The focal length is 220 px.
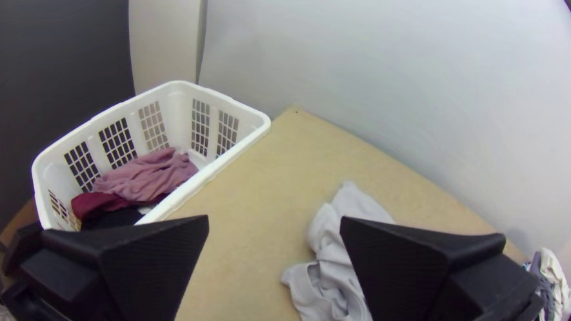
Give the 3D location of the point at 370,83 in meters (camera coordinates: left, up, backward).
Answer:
(-0.216, 0.194, -0.511)

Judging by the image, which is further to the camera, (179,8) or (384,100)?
(179,8)

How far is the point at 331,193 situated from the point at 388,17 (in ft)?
1.385

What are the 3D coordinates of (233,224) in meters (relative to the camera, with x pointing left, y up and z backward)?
(0.080, -0.101, -0.333)

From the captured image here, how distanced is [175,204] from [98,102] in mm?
1035

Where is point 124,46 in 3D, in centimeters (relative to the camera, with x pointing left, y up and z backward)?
(82.2, 60.1, -81.4)

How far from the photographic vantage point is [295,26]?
503mm

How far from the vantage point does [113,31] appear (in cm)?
71.1

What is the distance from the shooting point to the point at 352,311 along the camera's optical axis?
0.240m

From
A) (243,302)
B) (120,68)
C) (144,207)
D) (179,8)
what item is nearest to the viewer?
(243,302)

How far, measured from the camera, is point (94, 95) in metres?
0.795

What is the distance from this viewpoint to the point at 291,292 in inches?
10.09

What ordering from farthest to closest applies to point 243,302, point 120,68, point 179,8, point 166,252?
point 120,68, point 179,8, point 243,302, point 166,252

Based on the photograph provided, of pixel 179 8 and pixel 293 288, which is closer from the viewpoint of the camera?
pixel 293 288

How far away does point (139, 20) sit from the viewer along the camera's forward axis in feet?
2.332

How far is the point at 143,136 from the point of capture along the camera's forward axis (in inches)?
23.79

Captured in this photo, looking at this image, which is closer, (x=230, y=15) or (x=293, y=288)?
(x=293, y=288)

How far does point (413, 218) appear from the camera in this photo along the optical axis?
42.4cm

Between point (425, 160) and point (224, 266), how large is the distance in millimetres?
573

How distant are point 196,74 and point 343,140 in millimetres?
581

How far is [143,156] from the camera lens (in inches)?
24.03

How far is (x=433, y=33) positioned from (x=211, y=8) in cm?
63.5

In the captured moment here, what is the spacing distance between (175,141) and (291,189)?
51.1 centimetres
